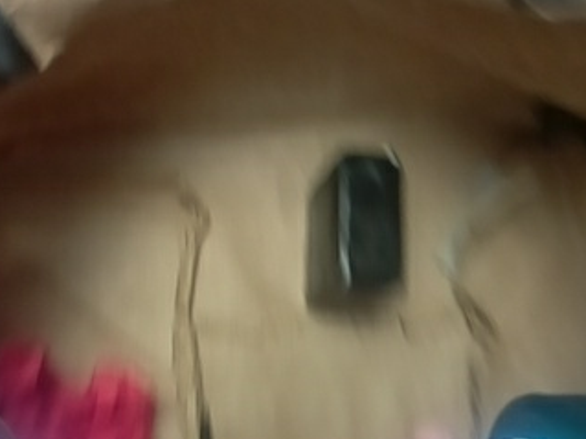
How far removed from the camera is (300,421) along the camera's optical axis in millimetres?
210

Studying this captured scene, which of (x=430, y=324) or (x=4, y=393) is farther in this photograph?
(x=430, y=324)

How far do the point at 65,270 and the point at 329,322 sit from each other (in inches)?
3.81

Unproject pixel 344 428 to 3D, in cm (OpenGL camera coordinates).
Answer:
(1.8, -7.3, -21.2)

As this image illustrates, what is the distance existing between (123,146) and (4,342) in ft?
0.27

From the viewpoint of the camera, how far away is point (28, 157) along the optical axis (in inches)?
8.45

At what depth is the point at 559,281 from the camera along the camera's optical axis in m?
0.24

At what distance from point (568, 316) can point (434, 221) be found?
0.06 m

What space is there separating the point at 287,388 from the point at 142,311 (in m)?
0.06

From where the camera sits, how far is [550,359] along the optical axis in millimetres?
229

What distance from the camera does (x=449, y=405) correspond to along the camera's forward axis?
0.723ft

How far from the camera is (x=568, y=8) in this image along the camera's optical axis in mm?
149

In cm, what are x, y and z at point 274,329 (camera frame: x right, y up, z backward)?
(-0.6, -3.9, -21.7)

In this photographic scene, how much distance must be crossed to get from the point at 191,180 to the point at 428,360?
109 millimetres

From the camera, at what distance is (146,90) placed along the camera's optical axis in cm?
21.4

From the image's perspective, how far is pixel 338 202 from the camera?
0.19 metres

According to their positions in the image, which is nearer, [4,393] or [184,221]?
[4,393]

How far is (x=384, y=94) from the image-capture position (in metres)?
0.24

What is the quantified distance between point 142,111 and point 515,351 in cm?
16.4

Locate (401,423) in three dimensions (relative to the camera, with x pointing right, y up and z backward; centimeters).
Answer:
(3.9, -7.2, -21.5)

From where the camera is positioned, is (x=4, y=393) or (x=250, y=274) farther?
(x=250, y=274)
